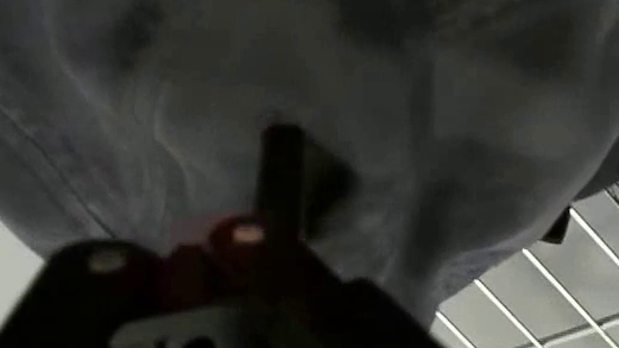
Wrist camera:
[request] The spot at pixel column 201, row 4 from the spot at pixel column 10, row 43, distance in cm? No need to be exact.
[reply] 4
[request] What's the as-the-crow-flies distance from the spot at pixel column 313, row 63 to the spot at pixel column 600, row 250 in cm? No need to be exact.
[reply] 62
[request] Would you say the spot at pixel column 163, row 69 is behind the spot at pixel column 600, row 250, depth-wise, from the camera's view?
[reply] no
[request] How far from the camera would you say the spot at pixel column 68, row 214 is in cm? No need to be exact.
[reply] 20
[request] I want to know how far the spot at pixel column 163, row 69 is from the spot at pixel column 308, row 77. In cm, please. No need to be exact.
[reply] 3
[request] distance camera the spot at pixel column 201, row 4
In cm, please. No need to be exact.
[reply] 17
